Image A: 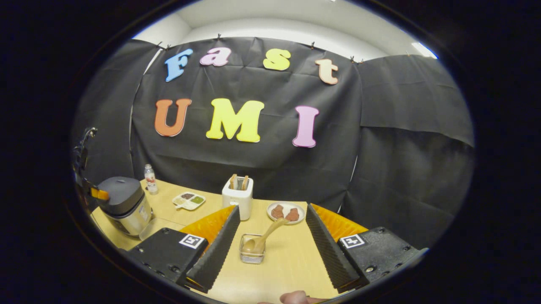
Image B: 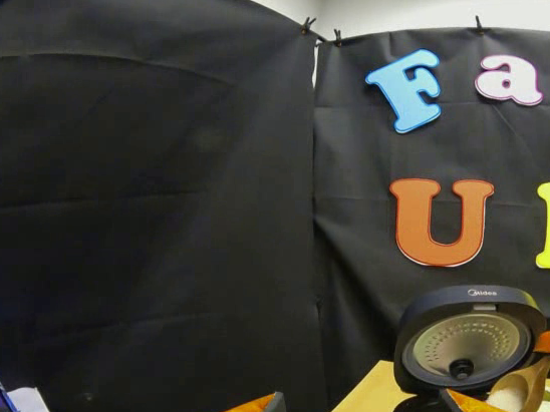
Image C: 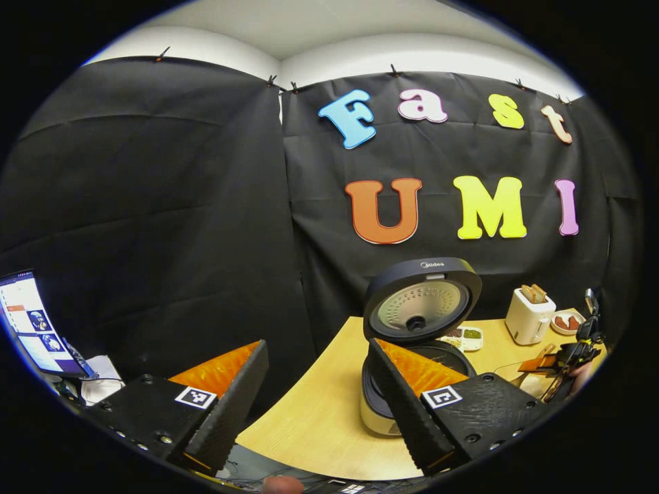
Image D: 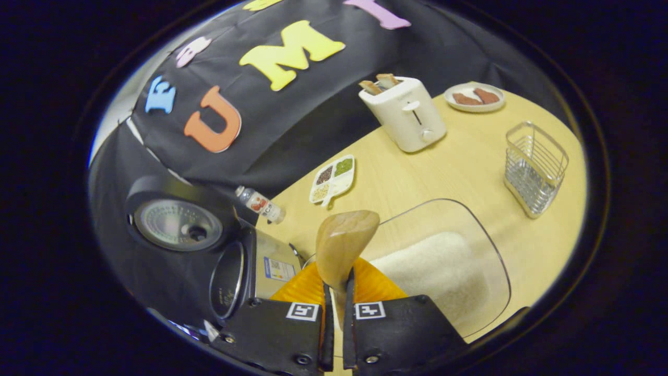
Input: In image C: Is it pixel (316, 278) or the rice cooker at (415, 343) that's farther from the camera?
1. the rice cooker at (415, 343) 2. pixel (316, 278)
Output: 2
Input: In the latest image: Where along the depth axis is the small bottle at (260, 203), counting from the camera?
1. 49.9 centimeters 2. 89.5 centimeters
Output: 1
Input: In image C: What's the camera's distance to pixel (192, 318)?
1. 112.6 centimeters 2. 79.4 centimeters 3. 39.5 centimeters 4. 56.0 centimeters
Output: 4
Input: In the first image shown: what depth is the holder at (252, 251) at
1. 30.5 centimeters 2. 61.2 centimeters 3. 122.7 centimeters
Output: 1
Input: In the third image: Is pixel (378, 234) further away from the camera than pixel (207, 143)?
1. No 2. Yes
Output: 2
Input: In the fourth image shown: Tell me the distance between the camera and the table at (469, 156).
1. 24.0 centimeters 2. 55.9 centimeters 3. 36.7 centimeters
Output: 1
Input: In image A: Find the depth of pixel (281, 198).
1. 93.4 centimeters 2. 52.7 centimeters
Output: 1
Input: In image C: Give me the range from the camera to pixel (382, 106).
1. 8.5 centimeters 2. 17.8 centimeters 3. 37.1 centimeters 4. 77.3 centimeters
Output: 4
